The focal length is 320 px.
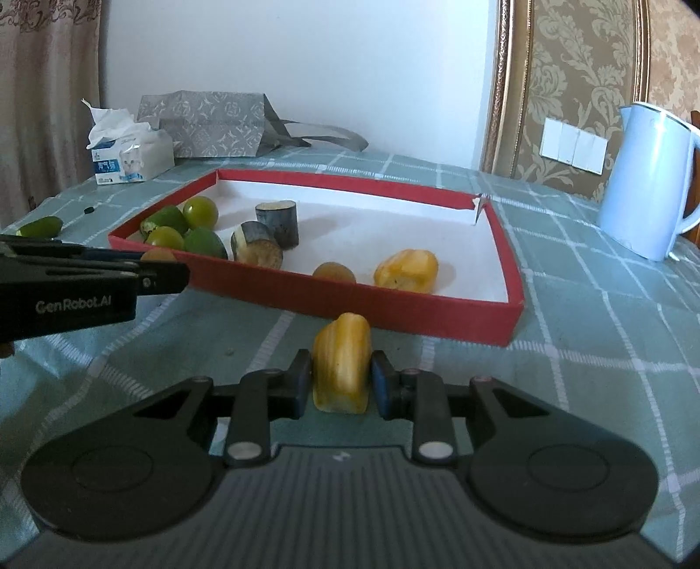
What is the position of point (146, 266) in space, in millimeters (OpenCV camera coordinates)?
(-94, -5, 138)

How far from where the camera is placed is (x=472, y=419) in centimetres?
7.9

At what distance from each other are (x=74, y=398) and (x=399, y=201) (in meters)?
0.341

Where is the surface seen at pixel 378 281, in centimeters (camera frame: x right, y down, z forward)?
(2.7, 0.3, 22.7)

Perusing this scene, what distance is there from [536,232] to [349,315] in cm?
33.2

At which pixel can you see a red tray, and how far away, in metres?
(394, 301), 0.184 metres

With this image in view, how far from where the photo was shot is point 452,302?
176 millimetres

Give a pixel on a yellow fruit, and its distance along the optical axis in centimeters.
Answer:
[342, 363], 12.7 centimeters

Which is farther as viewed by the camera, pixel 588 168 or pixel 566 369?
pixel 588 168

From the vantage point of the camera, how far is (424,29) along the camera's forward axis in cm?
59.0

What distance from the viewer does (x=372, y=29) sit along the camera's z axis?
0.618 meters

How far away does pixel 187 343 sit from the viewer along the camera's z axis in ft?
0.602

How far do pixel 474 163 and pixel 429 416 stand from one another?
759mm

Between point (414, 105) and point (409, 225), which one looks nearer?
point (409, 225)

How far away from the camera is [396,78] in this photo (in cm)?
67.4

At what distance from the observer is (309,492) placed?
4.6cm

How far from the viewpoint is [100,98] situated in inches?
33.67

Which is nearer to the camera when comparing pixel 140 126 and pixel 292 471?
pixel 292 471

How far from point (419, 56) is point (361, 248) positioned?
63.2cm
